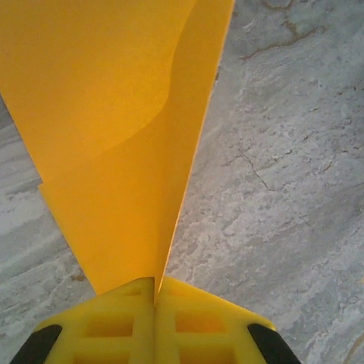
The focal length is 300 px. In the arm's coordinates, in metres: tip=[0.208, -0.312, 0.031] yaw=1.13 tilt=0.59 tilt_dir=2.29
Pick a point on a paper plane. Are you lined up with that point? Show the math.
Paper plane: at (122, 151)
Going straight down, the gripper lands at: (141, 282)
Offset right in the picture ≈ -0.008 m
Offset up in the picture ≈ 0.047 m
Picture right, in the arm's axes = (cos(yaw), sin(yaw)) = (cos(1.13), sin(1.13)) = (0.427, 0.904)
Picture up, in the arm's axes = (-sin(yaw), cos(yaw)) = (-0.904, 0.427)
Move = offset right × picture right + offset up × picture up = -0.008 × (0.427, 0.904) + 0.047 × (-0.904, 0.427) = (-0.046, 0.013) m
New position = tip + move = (0.208, -0.312) + (-0.046, 0.013) = (0.162, -0.299) m
Distance to move = √((-0.046)² + 0.013²) = 0.048 m
Lined up (within 0.02 m)? 0.048 ≥ 0.02, so no
